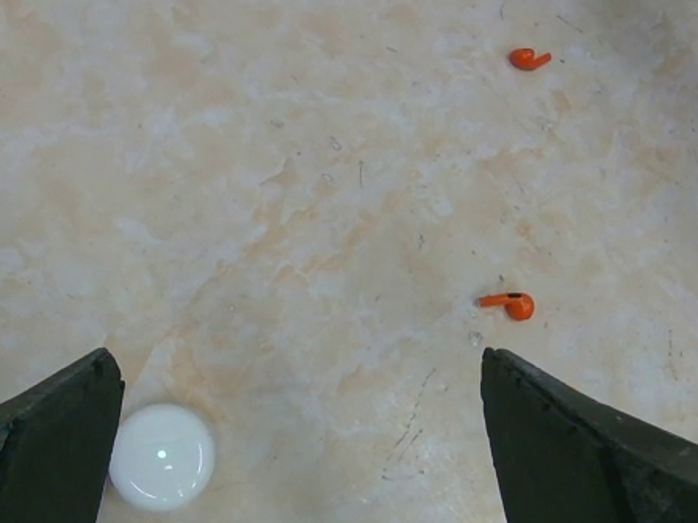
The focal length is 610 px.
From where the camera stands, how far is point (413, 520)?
30.9 centimetres

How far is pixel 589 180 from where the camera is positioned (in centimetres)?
42.7

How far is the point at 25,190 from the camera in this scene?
32.2 cm

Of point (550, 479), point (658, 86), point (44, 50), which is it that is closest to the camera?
point (550, 479)

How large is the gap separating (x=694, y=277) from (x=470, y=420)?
0.194 m

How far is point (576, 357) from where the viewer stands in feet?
1.217

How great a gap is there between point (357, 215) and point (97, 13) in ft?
0.681

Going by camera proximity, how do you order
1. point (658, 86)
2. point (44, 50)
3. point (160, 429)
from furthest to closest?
1. point (658, 86)
2. point (44, 50)
3. point (160, 429)

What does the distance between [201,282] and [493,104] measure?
23.8 cm

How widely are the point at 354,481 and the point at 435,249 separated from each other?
0.474 ft

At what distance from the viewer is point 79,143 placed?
340 mm

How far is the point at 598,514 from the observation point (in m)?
0.091

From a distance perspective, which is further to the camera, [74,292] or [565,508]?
[74,292]

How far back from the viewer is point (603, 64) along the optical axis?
474mm

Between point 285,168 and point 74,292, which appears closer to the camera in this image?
point 74,292

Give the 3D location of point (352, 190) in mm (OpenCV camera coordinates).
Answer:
(2, -43, 375)

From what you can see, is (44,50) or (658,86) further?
(658,86)

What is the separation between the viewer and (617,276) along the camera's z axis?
1.320ft

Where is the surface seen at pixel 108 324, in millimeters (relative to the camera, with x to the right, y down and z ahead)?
(-124, 33, 306)

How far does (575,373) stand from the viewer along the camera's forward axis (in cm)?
36.7

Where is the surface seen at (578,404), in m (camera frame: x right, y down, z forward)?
(0.042, 0.027, 0.116)

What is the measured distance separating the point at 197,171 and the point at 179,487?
0.177 metres

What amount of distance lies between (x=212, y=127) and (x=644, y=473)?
1.074 feet
